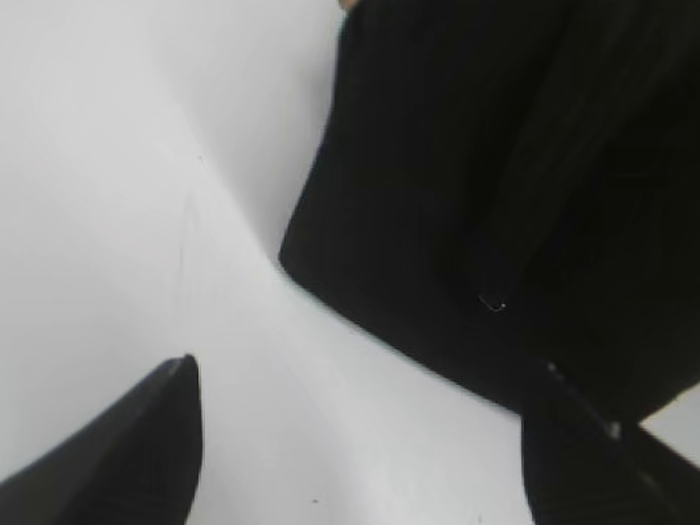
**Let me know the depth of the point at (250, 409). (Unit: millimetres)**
275 mm

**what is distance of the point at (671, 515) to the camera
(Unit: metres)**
0.073 m

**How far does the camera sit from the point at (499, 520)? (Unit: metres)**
0.267 m

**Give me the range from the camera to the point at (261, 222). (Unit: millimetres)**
302 mm

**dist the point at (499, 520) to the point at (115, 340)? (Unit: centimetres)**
17.5 cm

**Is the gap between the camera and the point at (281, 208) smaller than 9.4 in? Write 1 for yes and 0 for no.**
0

